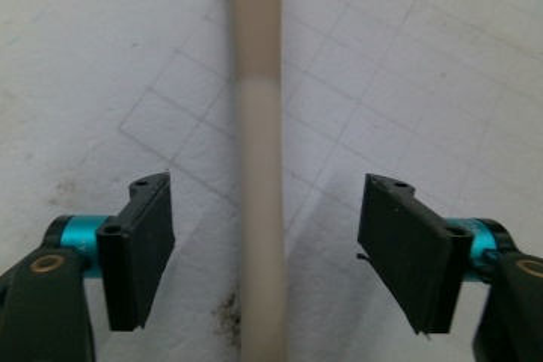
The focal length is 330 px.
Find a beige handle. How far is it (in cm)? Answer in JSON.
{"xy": [264, 320], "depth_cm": 8.6}
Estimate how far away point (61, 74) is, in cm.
12.6
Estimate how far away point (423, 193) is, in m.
0.12
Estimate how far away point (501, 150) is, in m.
0.12
